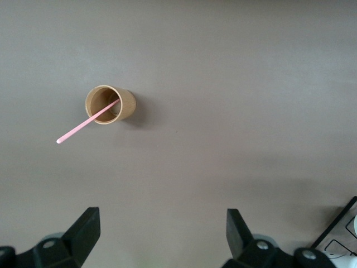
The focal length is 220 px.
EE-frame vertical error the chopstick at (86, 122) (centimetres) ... up: 5.3
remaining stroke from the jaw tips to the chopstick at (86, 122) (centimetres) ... 28.2
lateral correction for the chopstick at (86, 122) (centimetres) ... left: 17.5
